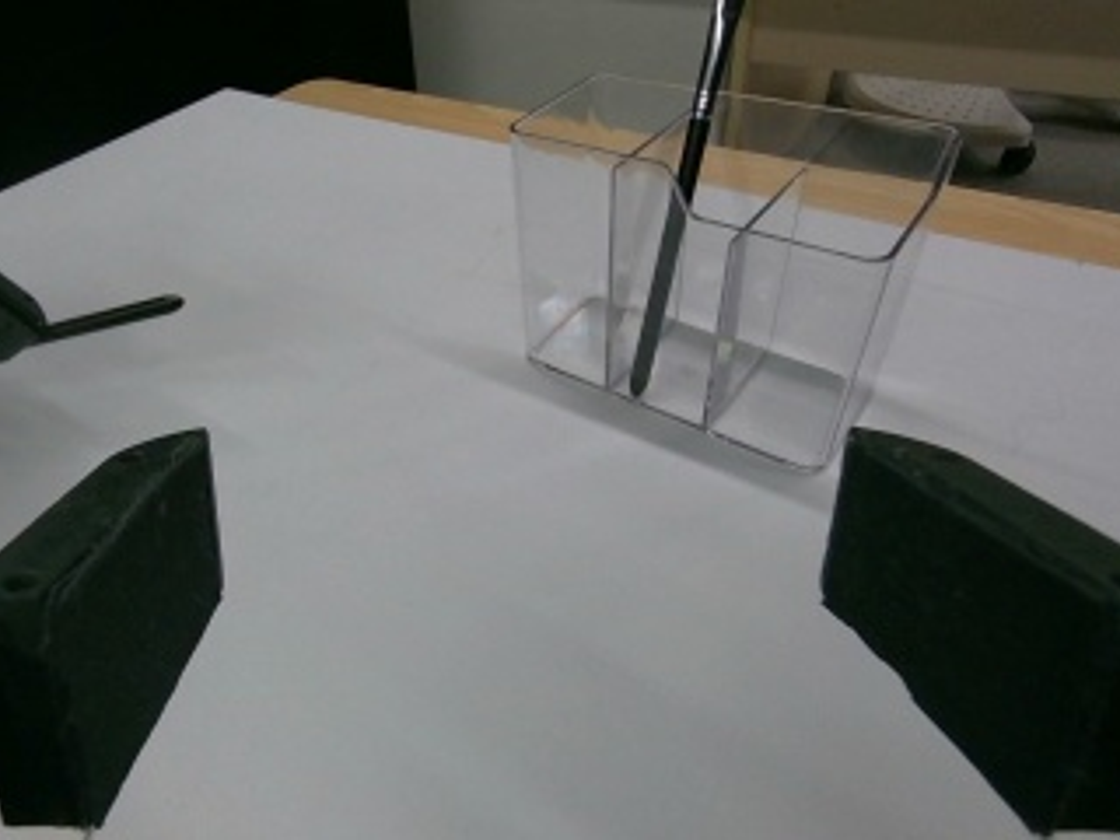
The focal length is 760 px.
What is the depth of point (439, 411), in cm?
31.0
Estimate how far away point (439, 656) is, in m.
0.227
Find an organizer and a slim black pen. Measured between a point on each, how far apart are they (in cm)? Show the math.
Organizer: pixel (824, 176), depth ≈ 25.6 cm
Slim black pen: pixel (663, 295), depth ≈ 25.8 cm
Difference in the image plane ≈ 6.8 cm
Depth difference = 25.8 - 25.6 = 0.2 cm
Distance = √(difference in the image plane² + depth difference²) = √(6.8² + 0.2²) = 6.8 cm
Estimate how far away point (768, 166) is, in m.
0.266
